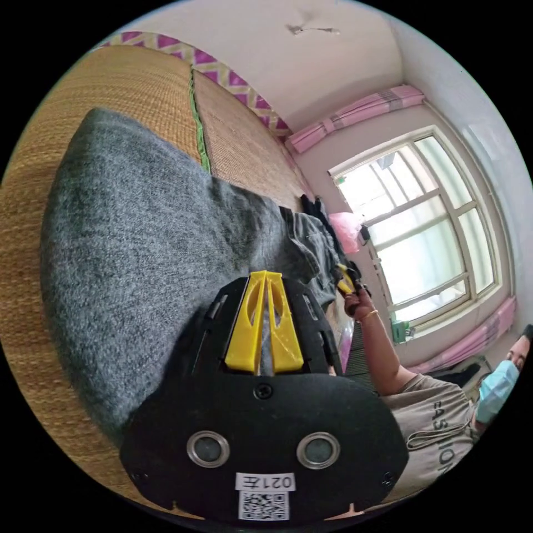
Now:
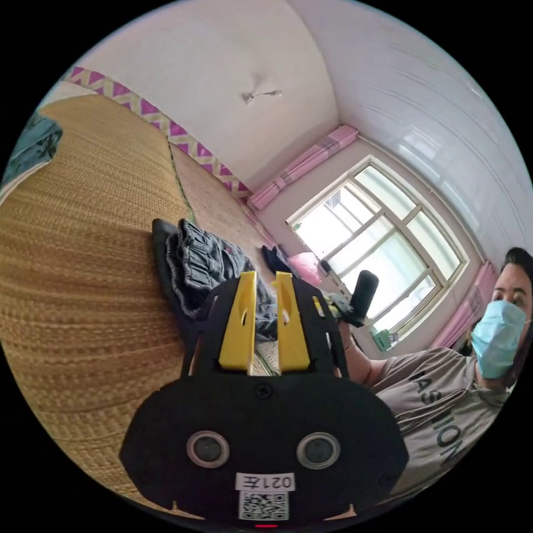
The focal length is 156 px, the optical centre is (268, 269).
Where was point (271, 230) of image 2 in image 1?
[310, 179]
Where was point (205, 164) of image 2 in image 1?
[238, 94]
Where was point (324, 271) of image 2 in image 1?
[362, 239]
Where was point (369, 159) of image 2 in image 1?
[433, 129]
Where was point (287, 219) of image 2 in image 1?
[330, 169]
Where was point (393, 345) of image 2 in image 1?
[407, 339]
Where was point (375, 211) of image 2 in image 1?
[427, 190]
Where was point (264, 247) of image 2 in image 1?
[304, 197]
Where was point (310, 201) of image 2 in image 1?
[360, 155]
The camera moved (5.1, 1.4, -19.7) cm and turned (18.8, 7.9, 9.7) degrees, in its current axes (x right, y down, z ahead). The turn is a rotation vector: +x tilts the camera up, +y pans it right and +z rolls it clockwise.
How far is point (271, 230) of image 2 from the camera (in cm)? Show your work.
Same point in image 1: (310, 179)
Lens distortion: too large to triangulate
Depth ≈ 197.0 cm
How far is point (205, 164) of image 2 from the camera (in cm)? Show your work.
Same point in image 1: (238, 94)
Lens distortion: too large to triangulate
Depth ≈ 139.2 cm
